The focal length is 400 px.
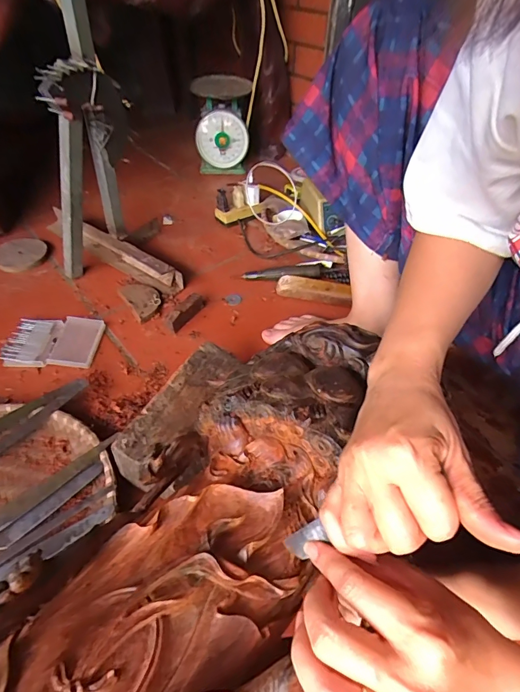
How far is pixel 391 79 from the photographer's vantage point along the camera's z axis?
1.349ft

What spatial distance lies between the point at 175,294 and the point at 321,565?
57.9 centimetres

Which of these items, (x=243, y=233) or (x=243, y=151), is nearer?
(x=243, y=233)

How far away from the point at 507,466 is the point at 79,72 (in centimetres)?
75.6

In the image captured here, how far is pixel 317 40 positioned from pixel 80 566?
122.3cm

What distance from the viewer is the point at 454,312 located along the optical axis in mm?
315

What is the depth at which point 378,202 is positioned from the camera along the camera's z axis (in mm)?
473

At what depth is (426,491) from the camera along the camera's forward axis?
0.677 ft

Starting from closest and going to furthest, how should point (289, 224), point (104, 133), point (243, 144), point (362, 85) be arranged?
point (362, 85) < point (104, 133) < point (289, 224) < point (243, 144)

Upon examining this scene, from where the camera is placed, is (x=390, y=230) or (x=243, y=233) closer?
(x=390, y=230)

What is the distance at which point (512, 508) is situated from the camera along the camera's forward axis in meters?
0.415

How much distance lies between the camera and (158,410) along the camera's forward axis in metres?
0.479

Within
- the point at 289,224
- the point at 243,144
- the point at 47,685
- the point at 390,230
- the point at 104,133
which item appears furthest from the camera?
the point at 243,144

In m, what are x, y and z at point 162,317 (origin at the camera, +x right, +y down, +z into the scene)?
(-0.166, -0.049, 0.685)

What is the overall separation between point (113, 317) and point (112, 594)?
0.528 metres

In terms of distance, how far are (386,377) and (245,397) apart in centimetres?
11.6

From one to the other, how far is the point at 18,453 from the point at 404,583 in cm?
48.3

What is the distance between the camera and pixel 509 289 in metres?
0.422

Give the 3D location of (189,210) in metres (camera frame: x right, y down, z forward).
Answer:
(-0.166, -0.322, 0.949)

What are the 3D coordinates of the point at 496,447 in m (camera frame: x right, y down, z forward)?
(0.270, 0.116, 0.458)

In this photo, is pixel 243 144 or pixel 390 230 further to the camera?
pixel 243 144

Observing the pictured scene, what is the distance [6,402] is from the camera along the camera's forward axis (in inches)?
22.44

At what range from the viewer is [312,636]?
0.641ft
